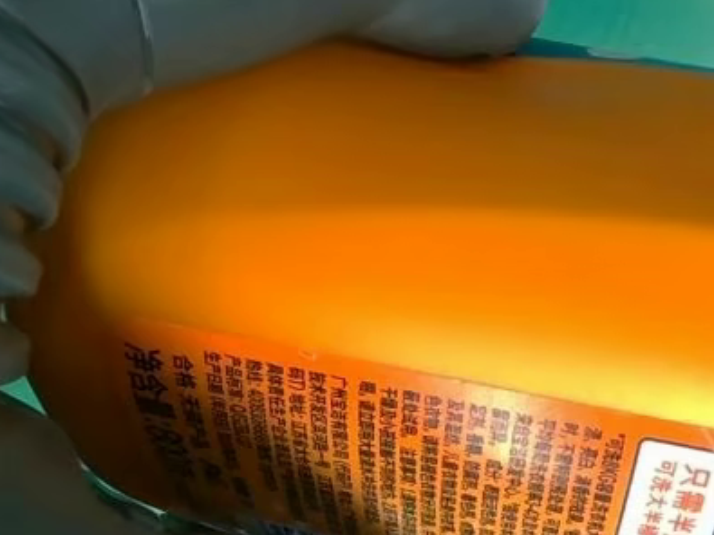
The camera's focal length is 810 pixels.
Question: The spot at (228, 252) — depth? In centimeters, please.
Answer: Close to 9.2cm.

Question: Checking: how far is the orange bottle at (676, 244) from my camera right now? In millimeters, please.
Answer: It's 78mm away.

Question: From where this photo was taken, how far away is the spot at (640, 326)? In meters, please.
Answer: Estimated at 0.079m.

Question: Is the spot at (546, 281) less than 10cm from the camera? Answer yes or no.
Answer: Yes.

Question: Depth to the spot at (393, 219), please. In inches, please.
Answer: Maybe 3.4in.

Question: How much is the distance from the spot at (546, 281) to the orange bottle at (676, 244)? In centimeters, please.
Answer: I get 1.4cm.

